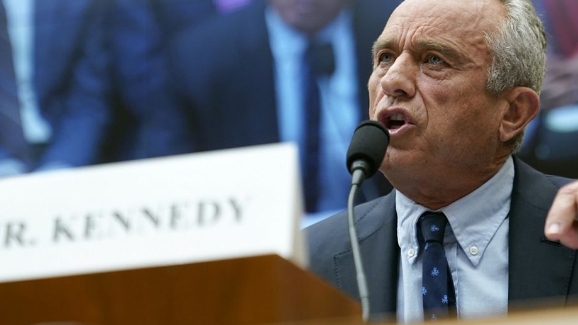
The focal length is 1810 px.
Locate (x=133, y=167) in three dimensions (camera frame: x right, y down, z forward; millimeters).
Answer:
(-172, 6, 2011)

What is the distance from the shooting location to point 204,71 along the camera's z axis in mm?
8391

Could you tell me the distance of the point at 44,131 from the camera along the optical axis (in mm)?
8557

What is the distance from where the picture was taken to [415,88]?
164 inches

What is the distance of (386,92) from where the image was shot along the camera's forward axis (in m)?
4.15

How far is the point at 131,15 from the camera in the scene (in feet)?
28.3

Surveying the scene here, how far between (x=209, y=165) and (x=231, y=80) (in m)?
6.37

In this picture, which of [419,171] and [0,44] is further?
[0,44]

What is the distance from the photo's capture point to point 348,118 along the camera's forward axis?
25.5ft

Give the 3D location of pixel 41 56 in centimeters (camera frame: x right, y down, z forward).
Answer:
(-119, -51, 874)

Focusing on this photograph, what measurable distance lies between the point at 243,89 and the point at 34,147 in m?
1.07

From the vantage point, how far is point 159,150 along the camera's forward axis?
8283mm

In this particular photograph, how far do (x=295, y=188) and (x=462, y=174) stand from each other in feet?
7.24

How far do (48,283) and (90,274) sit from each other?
5 cm

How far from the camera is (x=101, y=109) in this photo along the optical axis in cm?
844

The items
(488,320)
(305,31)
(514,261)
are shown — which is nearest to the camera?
(488,320)

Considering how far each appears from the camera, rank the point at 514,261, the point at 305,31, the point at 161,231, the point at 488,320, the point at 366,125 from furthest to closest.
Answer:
1. the point at 305,31
2. the point at 514,261
3. the point at 366,125
4. the point at 161,231
5. the point at 488,320

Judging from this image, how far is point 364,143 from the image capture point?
294 centimetres

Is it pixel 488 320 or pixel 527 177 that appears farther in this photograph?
pixel 527 177

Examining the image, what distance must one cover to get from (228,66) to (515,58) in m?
4.12

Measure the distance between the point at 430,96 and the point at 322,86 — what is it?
3789mm

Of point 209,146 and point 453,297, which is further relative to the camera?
point 209,146

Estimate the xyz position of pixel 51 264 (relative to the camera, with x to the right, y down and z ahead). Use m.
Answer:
(-0.25, 0.11, 1.90)
